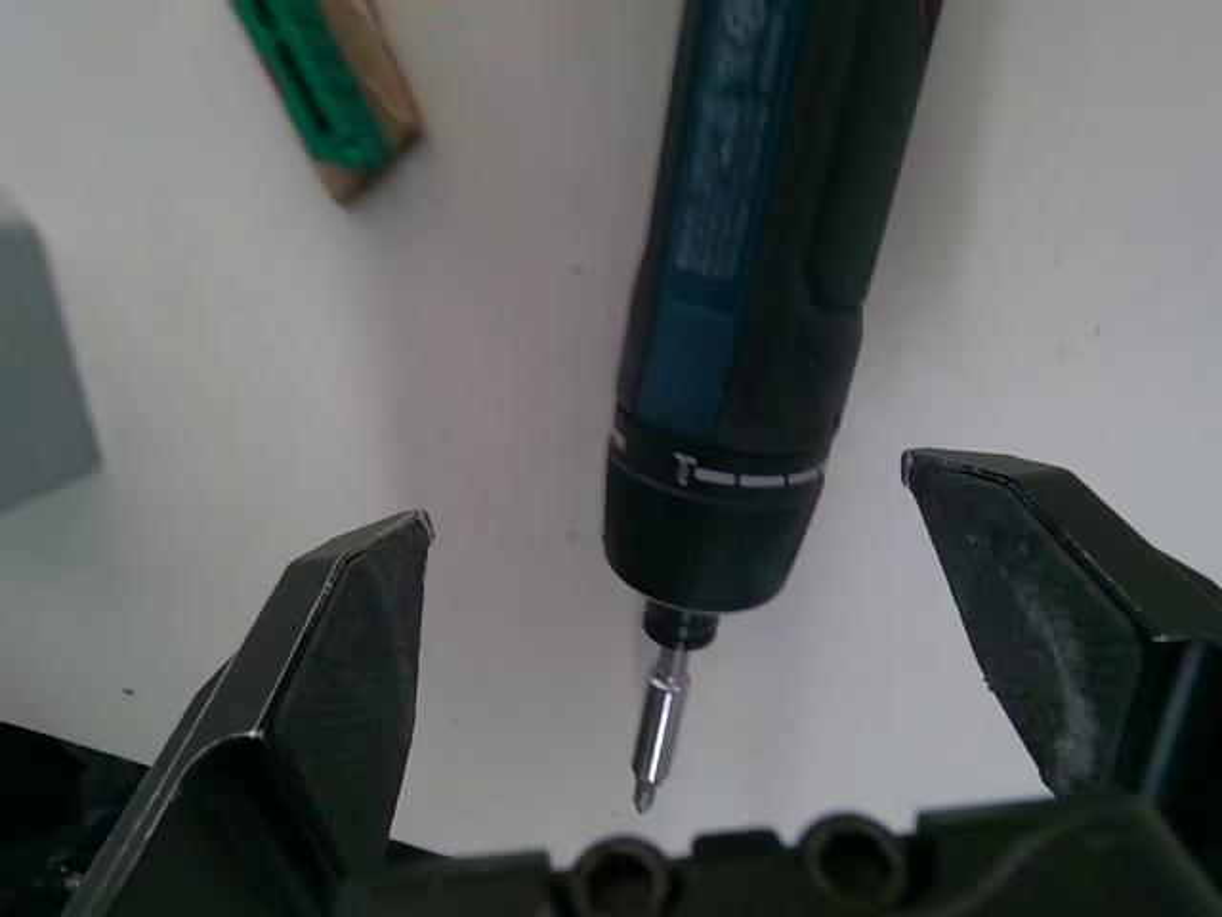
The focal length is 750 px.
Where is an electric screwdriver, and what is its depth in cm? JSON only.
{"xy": [795, 94], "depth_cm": 10.1}
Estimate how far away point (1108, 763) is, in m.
0.07
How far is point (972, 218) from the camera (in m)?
0.13
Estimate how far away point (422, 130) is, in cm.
15.3
